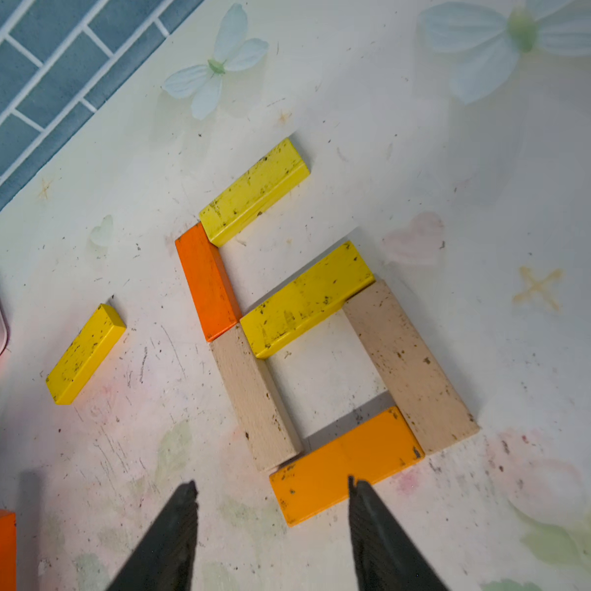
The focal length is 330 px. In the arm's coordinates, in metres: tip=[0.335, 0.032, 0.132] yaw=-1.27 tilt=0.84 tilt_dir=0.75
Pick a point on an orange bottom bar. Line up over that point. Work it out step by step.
Orange bottom bar: at (344, 465)
Where the gripper would land: (350, 452)
Gap right in the image ~ -0.003 m
Gap up in the image ~ -0.006 m
Image right, in the arm's axes = (cos(yaw), sin(yaw)) = (cos(-1.27), sin(-1.27)) = (0.296, -0.955)
Image up, in the arm's axes = (-sin(yaw), cos(yaw)) = (0.955, 0.296)
Move = gap right * image right + gap up * image up = -0.003 * (0.296, -0.955) + (-0.006) * (0.955, 0.296) = (-0.007, 0.001) m
New position = tip + move = (0.335, 0.032) + (-0.007, 0.001) = (0.328, 0.033) m
Length of the move = sqrt((-0.007)**2 + 0.001**2) = 0.007 m
Lined up before moving (within 0.02 m)? 0.007 < 0.02, so yes
